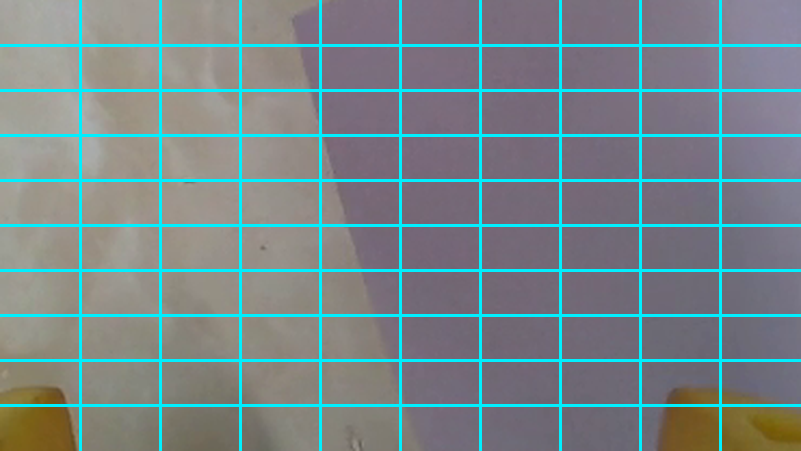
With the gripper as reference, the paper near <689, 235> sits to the right.
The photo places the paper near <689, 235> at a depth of 14 cm.
